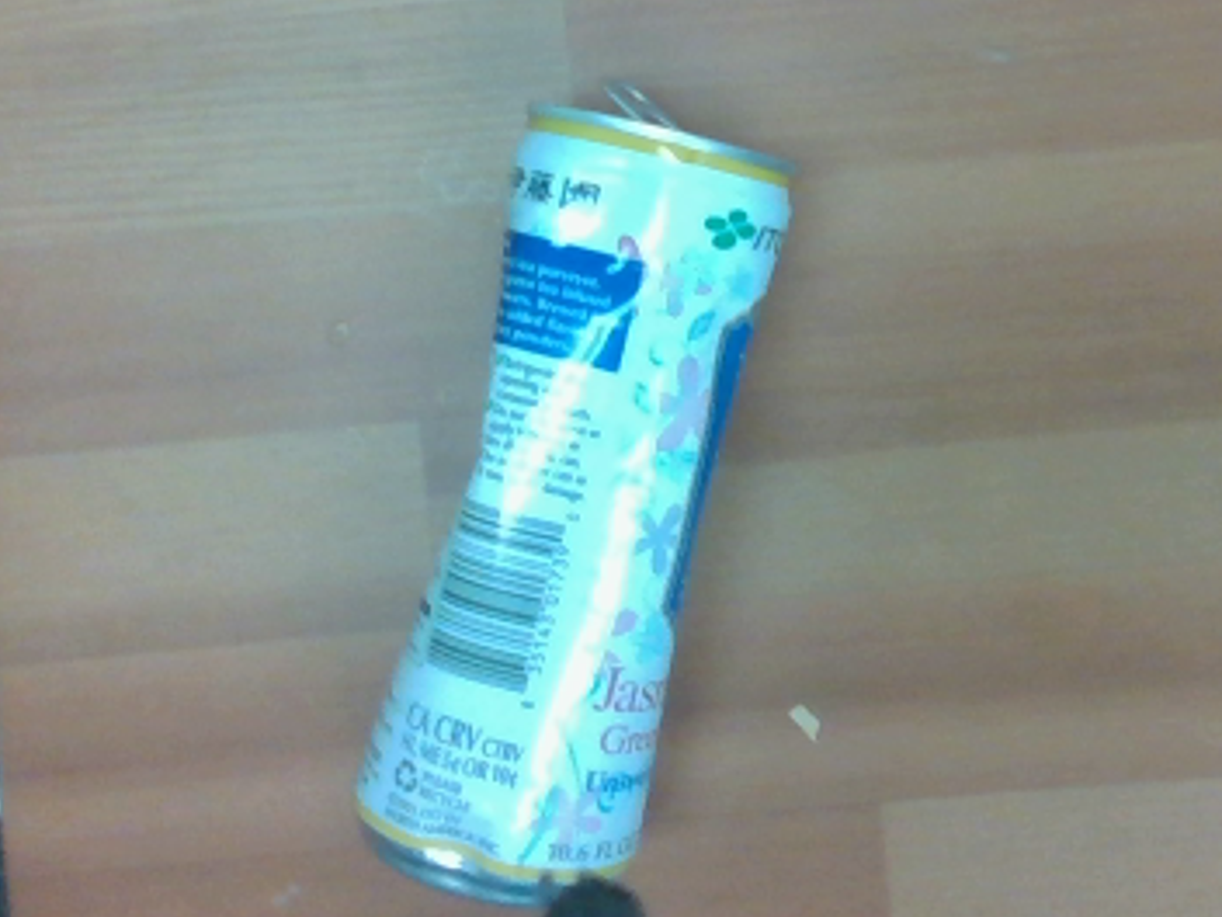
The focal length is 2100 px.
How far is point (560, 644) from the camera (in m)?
0.38
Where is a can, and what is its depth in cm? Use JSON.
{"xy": [581, 526], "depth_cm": 38.1}
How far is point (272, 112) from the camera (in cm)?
42.4
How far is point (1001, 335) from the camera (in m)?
0.41
